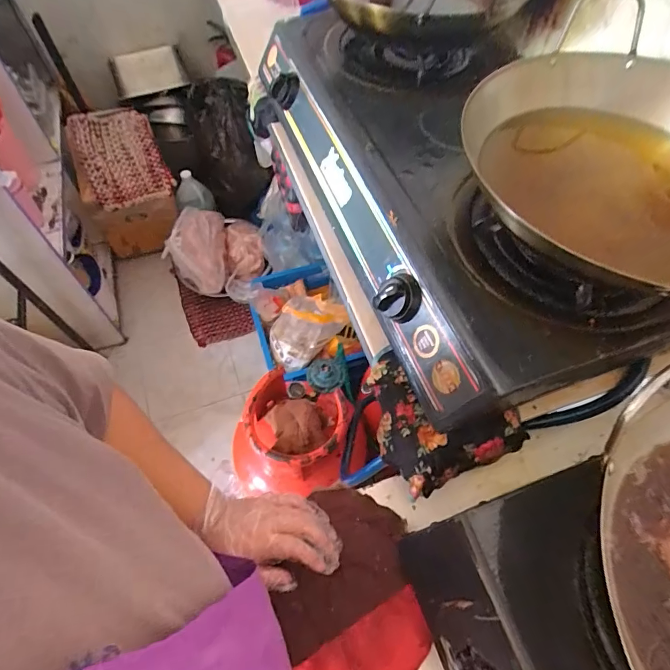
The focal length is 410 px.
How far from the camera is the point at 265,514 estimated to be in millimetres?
434

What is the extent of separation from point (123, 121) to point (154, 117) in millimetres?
205

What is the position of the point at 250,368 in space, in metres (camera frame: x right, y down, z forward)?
(-0.291, 0.115, 1.415)

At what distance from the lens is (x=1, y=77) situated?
1.147 m

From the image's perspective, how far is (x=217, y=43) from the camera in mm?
1647

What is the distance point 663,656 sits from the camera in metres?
0.278

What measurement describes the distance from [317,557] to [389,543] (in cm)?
8.0

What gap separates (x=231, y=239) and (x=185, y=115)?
0.529 m

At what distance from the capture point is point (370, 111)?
0.569 meters

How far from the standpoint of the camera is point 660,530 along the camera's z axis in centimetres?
31.8

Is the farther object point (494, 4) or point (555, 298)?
point (494, 4)

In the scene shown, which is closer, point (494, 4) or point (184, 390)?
point (494, 4)

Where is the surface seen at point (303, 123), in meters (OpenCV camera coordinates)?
(-0.051, -0.338, 0.660)

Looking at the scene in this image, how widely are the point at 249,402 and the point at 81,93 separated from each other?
5.713ft

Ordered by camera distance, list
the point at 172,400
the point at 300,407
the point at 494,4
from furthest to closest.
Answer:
the point at 172,400
the point at 300,407
the point at 494,4

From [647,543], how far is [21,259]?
1.351m

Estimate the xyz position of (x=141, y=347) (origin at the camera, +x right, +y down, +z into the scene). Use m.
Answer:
(-0.723, 0.045, 1.539)

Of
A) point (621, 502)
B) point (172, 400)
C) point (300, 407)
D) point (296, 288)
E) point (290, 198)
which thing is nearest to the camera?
point (621, 502)

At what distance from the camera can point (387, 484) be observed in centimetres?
49.7

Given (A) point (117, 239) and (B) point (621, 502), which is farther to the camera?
(A) point (117, 239)

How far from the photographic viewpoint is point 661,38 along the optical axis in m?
0.463

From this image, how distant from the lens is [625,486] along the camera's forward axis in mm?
332

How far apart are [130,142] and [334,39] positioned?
115.5 cm
